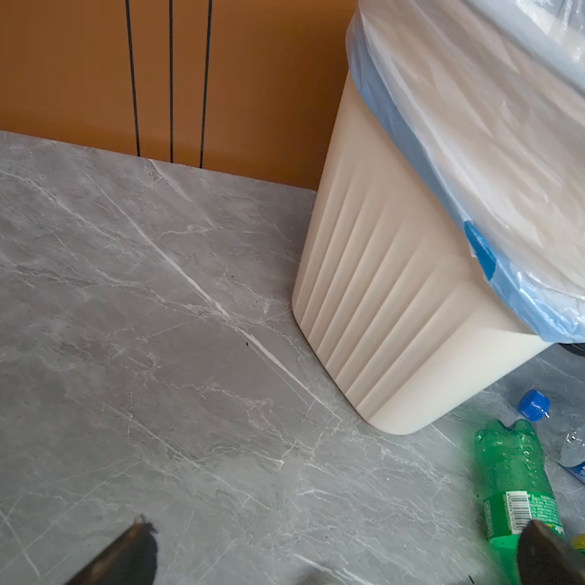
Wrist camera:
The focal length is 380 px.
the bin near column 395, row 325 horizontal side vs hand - right
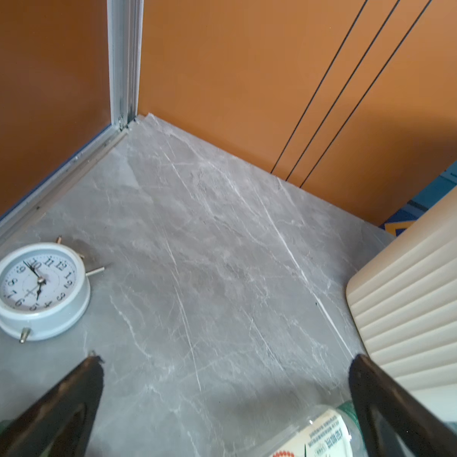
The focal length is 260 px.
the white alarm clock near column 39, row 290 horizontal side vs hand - left
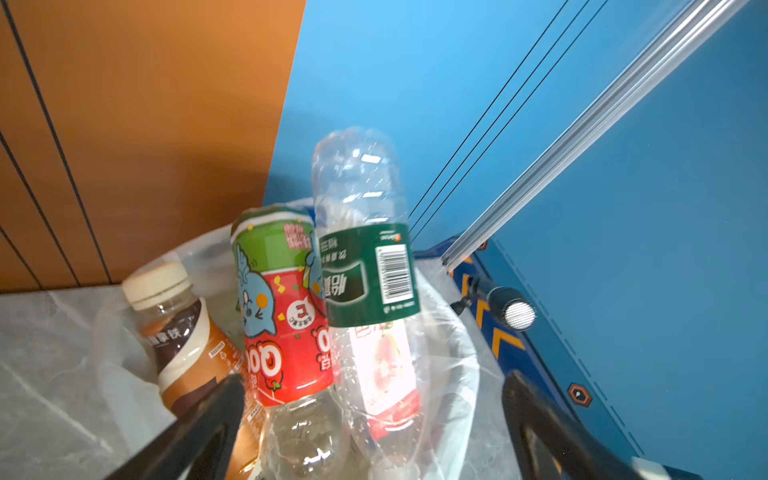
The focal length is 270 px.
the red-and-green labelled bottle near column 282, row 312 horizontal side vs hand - left
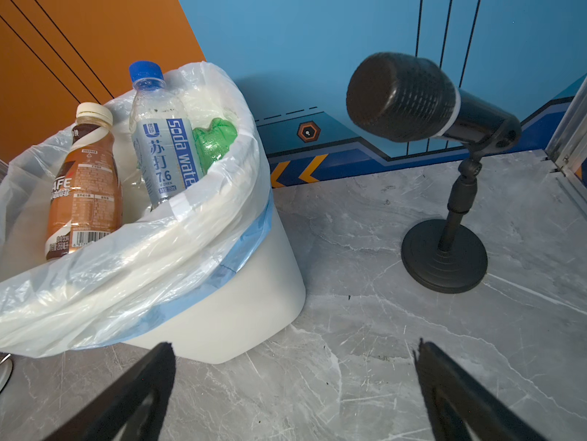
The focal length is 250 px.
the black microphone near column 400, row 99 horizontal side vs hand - right
